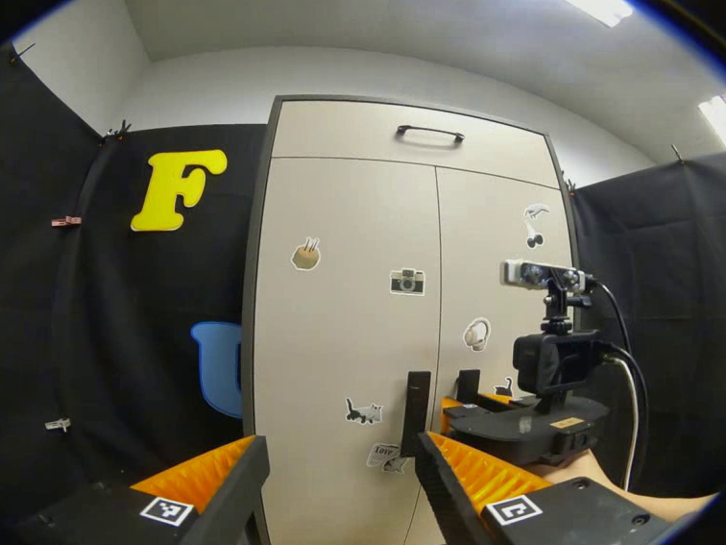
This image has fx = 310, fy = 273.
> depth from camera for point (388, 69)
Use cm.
118.3
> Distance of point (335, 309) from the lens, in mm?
405
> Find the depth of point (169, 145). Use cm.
83.0
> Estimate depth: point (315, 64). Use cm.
110.2
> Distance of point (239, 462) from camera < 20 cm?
Yes
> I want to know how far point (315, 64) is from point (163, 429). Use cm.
173.3
